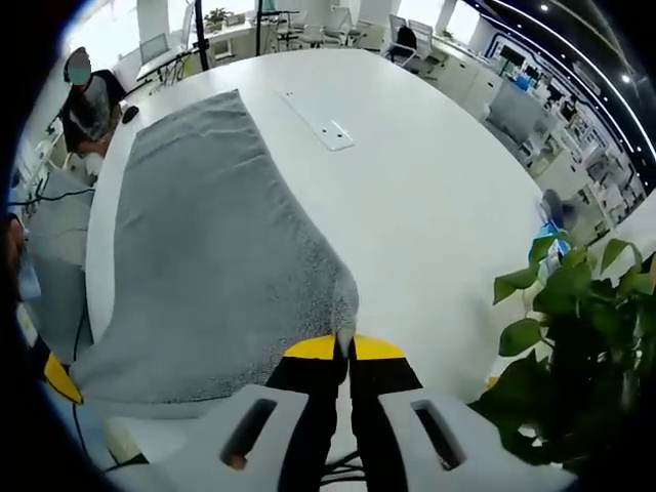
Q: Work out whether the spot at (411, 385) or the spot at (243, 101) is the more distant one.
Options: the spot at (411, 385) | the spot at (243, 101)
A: the spot at (243, 101)
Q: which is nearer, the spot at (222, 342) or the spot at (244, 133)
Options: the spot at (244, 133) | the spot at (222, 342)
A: the spot at (222, 342)
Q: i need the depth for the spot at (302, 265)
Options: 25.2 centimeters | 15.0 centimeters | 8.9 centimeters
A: 25.2 centimeters
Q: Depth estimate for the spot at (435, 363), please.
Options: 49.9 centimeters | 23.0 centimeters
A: 23.0 centimeters
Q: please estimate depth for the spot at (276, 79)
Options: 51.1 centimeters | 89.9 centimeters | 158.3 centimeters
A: 51.1 centimeters
